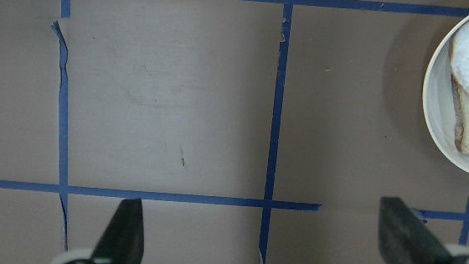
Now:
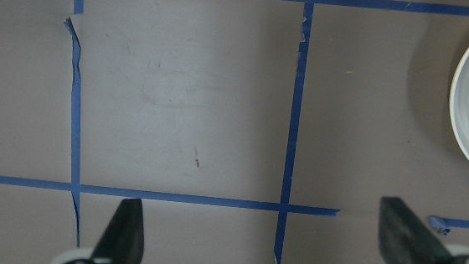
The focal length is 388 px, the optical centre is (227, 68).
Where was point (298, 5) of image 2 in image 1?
[278, 6]
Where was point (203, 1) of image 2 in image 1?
[187, 3]
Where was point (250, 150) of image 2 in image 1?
[235, 148]
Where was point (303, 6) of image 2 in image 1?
[283, 7]
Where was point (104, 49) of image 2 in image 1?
[90, 51]
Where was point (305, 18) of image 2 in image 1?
[285, 19]
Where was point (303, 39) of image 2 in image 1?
[283, 39]
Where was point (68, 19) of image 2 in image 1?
[55, 23]
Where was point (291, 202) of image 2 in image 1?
[274, 198]
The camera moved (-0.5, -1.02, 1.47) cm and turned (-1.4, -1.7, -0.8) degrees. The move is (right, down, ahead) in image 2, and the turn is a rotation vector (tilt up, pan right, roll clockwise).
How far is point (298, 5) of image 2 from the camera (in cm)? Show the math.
Same point in image 1: (278, 6)
Lens distortion: small
Corrected for the turn = (278, 6) rotated by (1.4, 1.7, 0.8) degrees = (291, -3)
Shift in y = -3 - 5 = -8 px, too small to triangulate
Depth ≈ 40.1 cm
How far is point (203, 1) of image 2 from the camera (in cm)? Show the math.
Same point in image 1: (187, 3)
Lens distortion: small
Corrected for the turn = (187, 3) rotated by (1.4, 1.7, 0.8) degrees = (199, -7)
Shift in y = -7 - 1 = -8 px, too small to triangulate
Depth ≈ 40.3 cm
